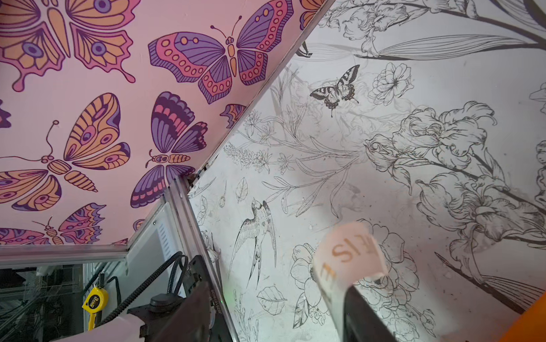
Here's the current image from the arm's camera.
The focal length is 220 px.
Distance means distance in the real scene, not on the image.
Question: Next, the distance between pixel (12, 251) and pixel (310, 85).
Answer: 71.1 cm

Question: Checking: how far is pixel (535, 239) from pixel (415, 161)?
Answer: 12.6 cm

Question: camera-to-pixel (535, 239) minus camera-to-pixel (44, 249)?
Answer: -30.9 cm

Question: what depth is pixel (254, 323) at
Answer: 38.4 cm

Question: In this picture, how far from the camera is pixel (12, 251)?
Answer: 48.8 cm

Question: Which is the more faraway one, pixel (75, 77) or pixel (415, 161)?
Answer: Pixel (75, 77)

